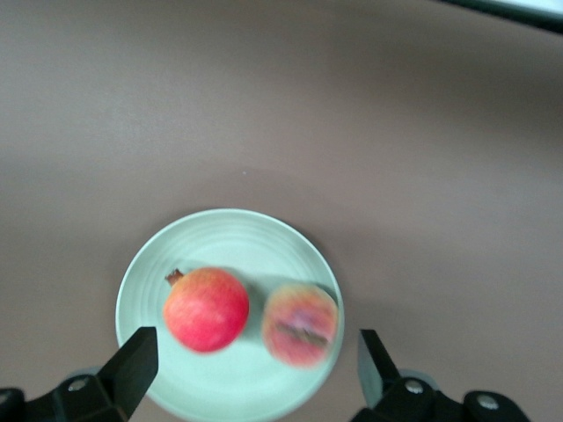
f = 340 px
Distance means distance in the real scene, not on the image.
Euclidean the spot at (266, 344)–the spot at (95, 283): 0.196 m
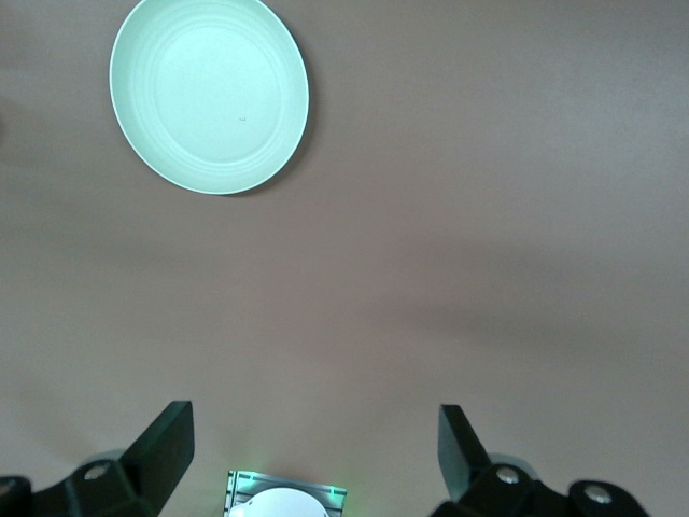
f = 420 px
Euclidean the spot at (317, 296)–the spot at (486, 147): 0.288 m
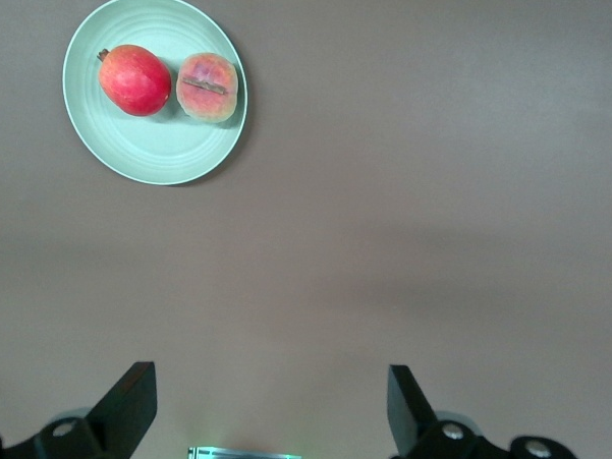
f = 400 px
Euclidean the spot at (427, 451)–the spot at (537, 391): 0.698 m
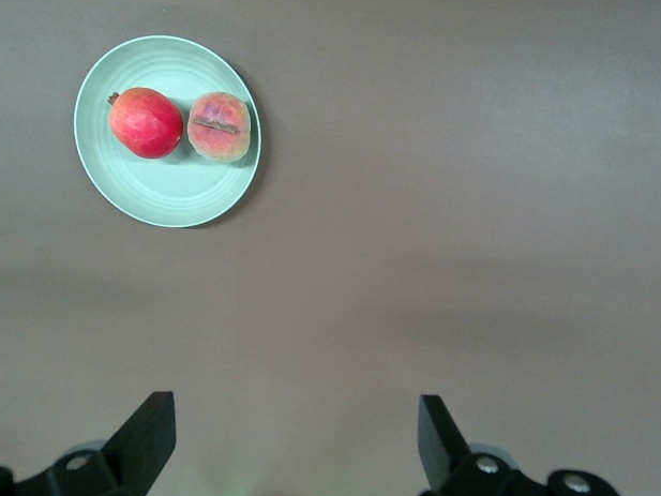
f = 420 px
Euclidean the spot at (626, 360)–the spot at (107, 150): 0.786 m
